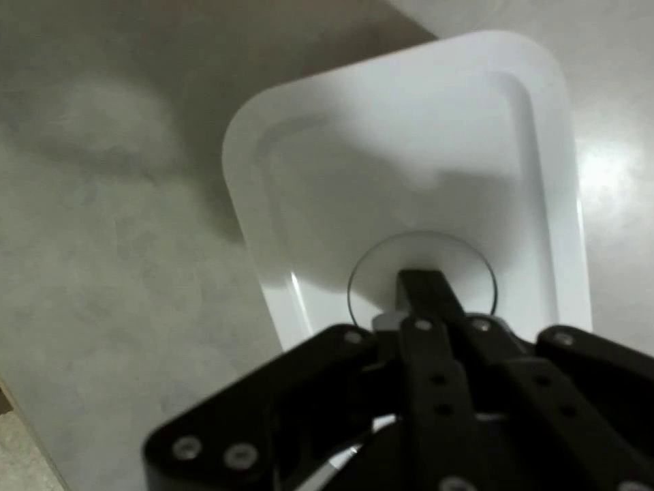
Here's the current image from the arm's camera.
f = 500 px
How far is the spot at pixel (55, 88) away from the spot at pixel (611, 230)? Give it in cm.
Straight line: 36.9 centimetres.

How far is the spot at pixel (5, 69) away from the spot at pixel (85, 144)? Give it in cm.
Straight line: 6.5 centimetres.

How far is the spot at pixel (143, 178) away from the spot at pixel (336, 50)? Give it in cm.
Straight line: 15.7 centimetres.

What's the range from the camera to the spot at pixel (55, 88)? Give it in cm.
32.8 centimetres from the camera.

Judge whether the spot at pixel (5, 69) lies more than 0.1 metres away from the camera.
yes

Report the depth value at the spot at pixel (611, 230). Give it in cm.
31.6 centimetres from the camera.

